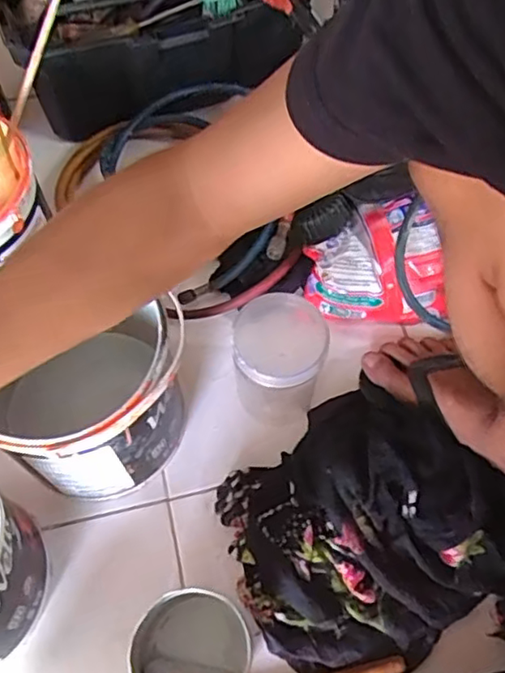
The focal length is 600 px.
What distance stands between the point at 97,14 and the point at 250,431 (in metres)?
0.546

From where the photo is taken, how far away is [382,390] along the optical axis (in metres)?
0.626

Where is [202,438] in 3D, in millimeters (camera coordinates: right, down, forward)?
(-52, 108, 628)

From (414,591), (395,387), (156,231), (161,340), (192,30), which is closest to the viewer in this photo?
(156,231)

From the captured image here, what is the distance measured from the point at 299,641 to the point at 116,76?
25.22 inches

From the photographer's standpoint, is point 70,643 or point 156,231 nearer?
point 156,231

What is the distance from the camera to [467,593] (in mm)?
537

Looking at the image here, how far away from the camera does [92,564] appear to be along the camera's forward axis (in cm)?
58.3

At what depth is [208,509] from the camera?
0.598 m

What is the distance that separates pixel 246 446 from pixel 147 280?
1.025 ft

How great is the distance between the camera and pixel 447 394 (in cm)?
58.2

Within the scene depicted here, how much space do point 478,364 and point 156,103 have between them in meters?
0.585

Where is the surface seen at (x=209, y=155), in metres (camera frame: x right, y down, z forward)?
(-0.023, -0.097, 0.325)

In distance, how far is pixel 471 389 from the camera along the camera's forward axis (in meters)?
0.574

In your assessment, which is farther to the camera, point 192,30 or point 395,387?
point 192,30

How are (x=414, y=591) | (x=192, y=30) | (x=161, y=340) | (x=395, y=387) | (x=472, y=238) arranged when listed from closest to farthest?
(x=472, y=238)
(x=161, y=340)
(x=414, y=591)
(x=395, y=387)
(x=192, y=30)

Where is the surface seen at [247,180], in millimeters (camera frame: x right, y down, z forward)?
(-2, -82, 316)

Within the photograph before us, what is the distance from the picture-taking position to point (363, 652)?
52.8 cm

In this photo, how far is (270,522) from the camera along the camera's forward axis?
55.7cm

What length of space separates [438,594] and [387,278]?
316mm

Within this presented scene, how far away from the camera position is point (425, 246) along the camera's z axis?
647mm

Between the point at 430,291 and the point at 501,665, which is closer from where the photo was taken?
the point at 501,665

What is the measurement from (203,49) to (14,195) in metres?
0.326
